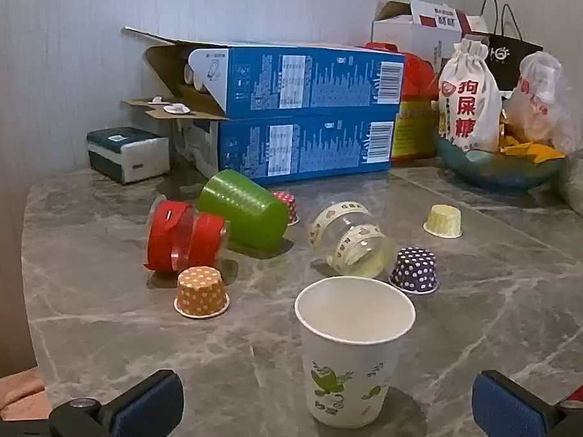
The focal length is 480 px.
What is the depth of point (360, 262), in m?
0.432
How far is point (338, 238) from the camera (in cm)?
43.2
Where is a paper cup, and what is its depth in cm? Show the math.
Position in the image: (356, 322)
Edges: (355, 277), (355, 427)
Size in the image = 427 - 277 = 150 px
Physical size: about 9.5 cm
Depth = focal length * physical size / size in the image = 480 * 9.5 / 150 = 30.4 cm
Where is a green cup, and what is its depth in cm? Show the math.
Position in the image: (257, 215)
Edges: (205, 187), (282, 235)
Size in the image = sqrt((282 - 205)^2 + (235 - 187)^2) = 91 px
Physical size: about 9.6 cm
Depth = focal length * physical size / size in the image = 480 * 9.6 / 91 = 50.6 cm
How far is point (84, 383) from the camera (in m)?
0.300
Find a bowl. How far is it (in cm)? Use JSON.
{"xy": [498, 172], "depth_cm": 68.7}
